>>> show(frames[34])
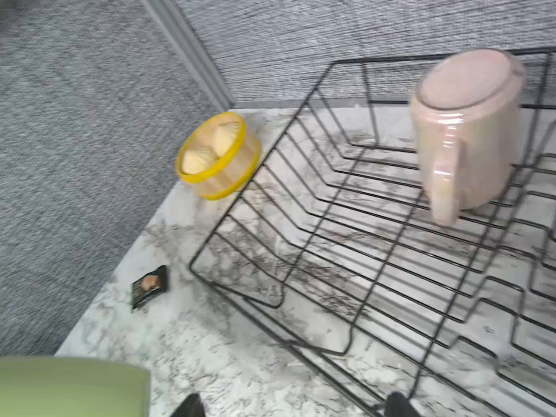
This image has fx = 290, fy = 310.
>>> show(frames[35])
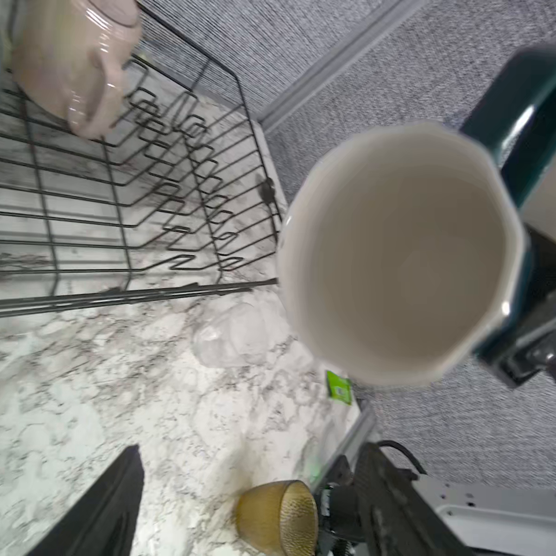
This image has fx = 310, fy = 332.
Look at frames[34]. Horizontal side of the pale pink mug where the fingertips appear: left
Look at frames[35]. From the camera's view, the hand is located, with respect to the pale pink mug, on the right.
